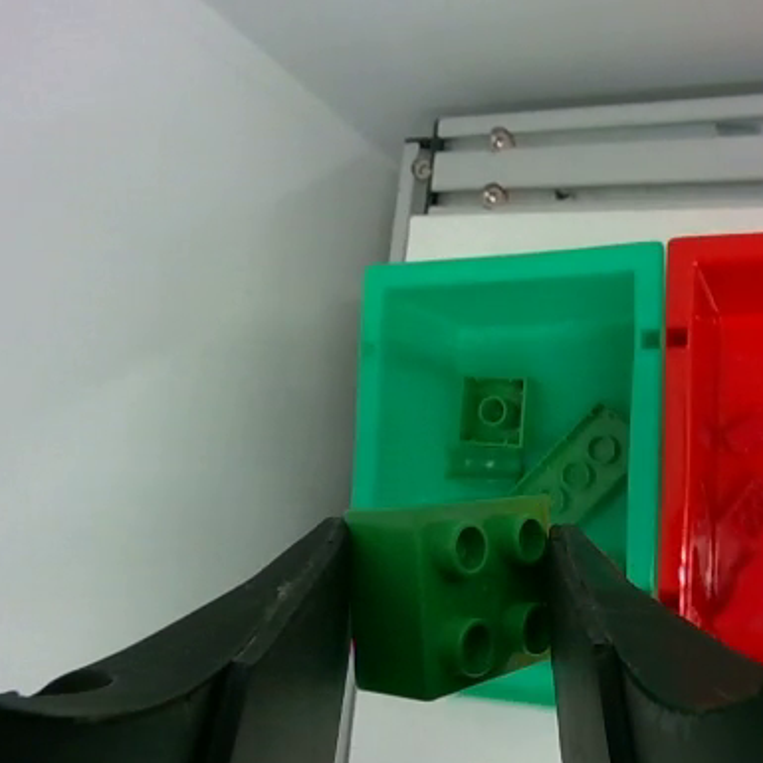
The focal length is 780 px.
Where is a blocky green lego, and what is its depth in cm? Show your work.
Location: (446, 593)
Opposite edges: (446, 507), (456, 691)
Apparent size = sqrt((456 - 446)**2 + (691 - 507)**2) = 184 px
Real size ~ 3.0 cm
Depth = focal length * real size / apparent size = 780 * 3.0 / 184 = 12.7 cm
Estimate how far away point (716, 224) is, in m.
0.348
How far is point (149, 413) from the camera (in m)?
0.342
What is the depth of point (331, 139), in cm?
44.8
